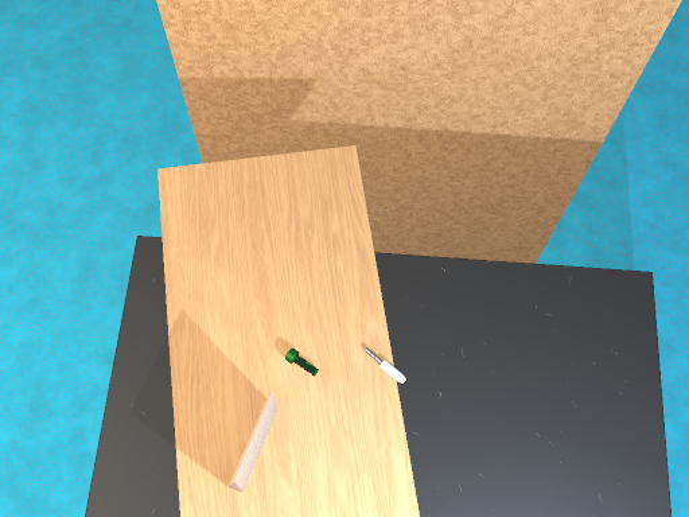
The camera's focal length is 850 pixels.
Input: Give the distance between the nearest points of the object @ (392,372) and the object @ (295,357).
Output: 66 mm.
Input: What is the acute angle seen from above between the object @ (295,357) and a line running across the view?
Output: 35°.
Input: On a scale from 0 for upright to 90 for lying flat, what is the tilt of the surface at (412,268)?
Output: 90°.
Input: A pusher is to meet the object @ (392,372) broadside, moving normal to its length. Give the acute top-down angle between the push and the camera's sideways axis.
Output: 50°.
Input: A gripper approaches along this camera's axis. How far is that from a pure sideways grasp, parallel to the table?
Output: 67°.
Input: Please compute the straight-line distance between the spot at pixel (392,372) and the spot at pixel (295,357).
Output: 128 mm.
